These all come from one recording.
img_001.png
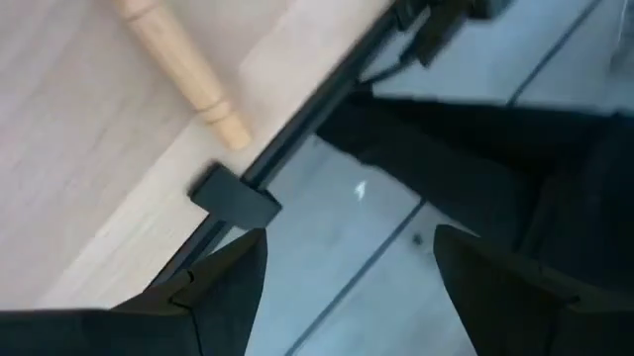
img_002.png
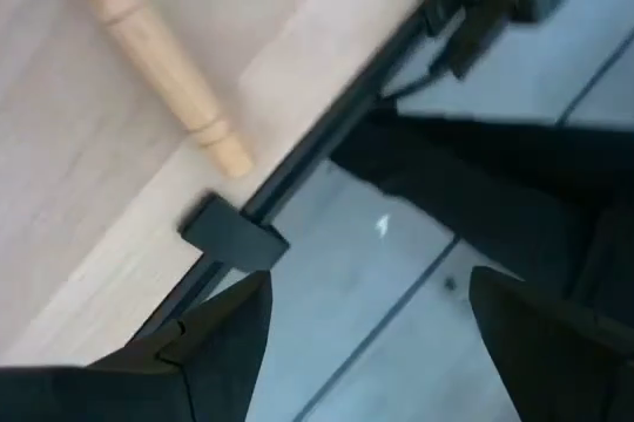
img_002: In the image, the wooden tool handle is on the left.
